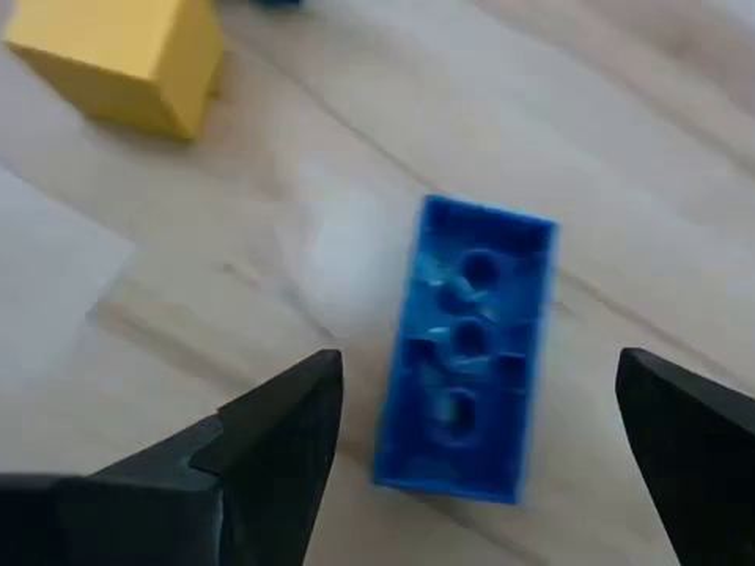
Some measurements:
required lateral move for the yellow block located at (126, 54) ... Left
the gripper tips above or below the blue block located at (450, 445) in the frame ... Above
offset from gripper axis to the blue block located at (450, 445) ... 0.6cm left, 2.0cm down
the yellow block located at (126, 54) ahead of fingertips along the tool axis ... 1.8cm
